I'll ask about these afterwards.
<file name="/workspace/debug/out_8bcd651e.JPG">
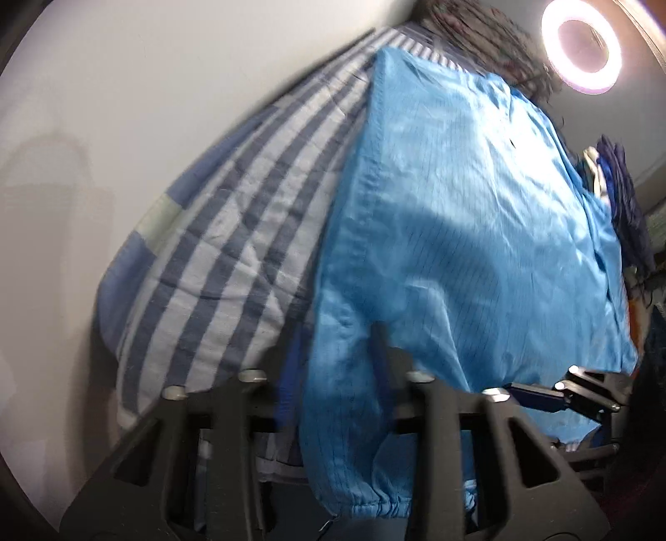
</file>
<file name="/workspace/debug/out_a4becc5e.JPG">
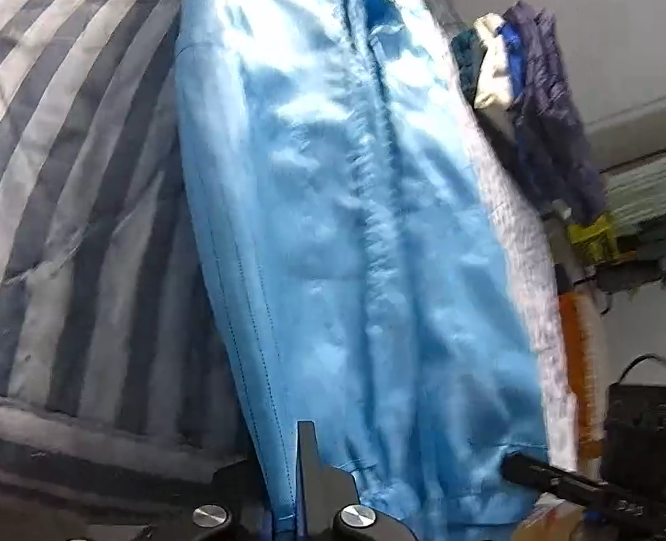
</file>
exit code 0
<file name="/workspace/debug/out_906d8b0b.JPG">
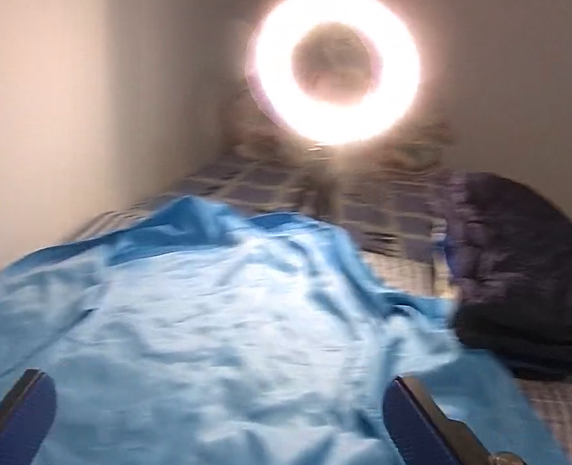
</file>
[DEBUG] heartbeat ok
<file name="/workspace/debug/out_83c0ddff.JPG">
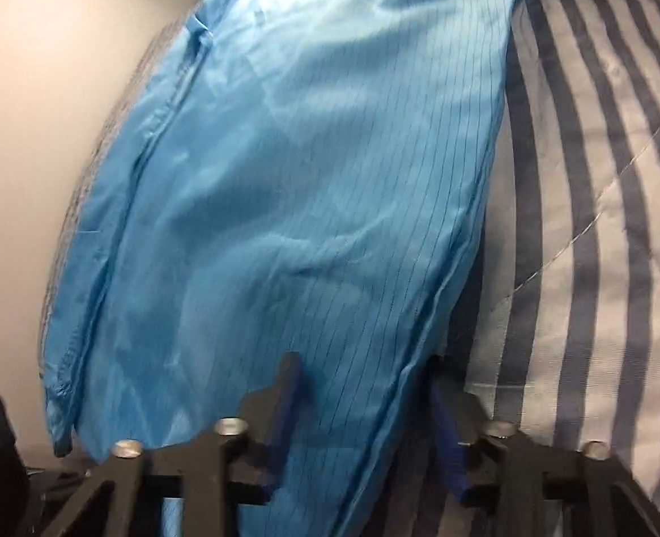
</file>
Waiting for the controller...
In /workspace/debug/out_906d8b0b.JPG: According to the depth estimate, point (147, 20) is 0.900 meters from the camera.
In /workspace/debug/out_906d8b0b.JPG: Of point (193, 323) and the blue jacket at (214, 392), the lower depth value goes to the blue jacket at (214, 392).
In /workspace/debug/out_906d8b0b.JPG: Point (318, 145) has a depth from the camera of 0.790 meters.
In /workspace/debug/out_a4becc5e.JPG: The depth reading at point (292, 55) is 0.222 meters.
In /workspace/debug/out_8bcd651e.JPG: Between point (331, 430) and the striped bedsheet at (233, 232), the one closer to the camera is point (331, 430).
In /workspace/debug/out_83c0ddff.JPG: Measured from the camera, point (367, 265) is 0.113 meters away.
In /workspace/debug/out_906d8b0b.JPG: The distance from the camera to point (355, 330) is 0.528 meters.
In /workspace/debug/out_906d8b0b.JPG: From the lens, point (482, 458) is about 0.074 meters away.
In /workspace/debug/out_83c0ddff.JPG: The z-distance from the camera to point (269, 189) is 0.157 meters.
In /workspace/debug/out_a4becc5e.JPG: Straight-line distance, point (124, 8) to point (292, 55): 0.103 meters.
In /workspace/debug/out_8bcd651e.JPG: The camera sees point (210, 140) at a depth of 0.166 meters.
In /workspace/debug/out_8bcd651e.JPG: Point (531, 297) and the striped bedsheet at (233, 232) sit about 0.246 meters from each other.
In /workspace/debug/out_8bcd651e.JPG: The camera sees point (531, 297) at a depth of 0.183 meters.
